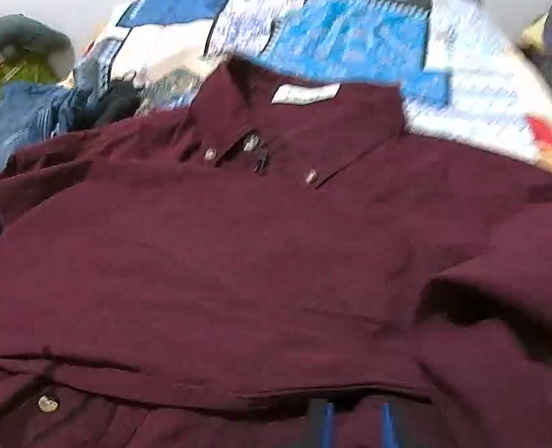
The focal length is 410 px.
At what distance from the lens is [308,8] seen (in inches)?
22.03

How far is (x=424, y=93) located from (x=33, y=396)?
454mm

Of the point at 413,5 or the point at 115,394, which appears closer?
the point at 115,394

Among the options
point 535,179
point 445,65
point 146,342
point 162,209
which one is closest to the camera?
point 146,342

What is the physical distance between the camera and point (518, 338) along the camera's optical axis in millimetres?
155

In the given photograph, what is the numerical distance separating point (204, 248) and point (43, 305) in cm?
13.5

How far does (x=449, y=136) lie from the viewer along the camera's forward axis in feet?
1.05

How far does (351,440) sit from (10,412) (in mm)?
189

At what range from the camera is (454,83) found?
1.468ft

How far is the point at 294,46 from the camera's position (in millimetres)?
542

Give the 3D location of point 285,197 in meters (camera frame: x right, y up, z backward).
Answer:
(0.007, 0.019, -0.300)

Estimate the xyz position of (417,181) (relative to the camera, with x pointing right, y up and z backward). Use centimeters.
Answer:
(10.3, 3.4, -29.1)

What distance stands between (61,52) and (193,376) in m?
1.94

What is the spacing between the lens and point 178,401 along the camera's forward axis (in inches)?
7.42

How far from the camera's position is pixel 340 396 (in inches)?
6.63

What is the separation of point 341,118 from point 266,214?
106 millimetres

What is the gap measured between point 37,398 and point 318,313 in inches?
6.81

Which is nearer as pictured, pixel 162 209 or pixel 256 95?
pixel 162 209

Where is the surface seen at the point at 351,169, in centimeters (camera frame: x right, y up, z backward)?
(5.7, 4.3, -31.3)

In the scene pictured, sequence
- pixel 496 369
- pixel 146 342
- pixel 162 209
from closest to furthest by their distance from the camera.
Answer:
pixel 496 369 → pixel 146 342 → pixel 162 209

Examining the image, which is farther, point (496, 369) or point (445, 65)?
point (445, 65)

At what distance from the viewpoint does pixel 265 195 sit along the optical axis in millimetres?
304

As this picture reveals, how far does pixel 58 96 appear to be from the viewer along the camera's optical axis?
448 mm
